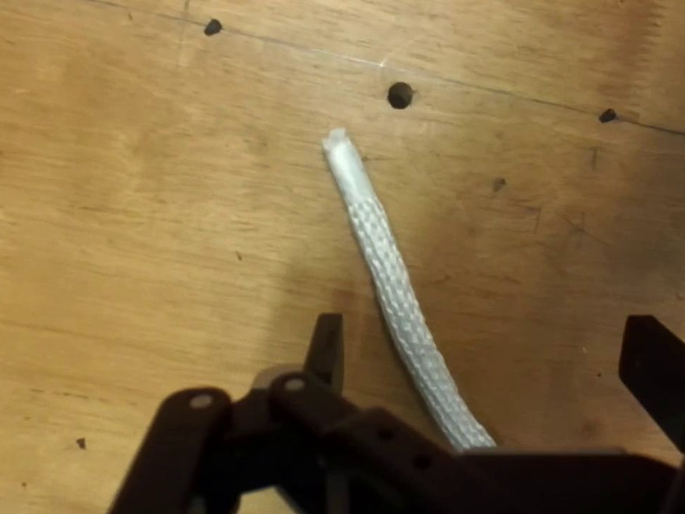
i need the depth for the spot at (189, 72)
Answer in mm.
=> 193
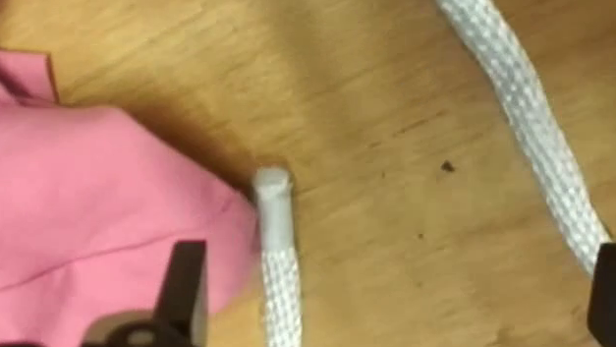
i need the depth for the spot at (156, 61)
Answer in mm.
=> 249
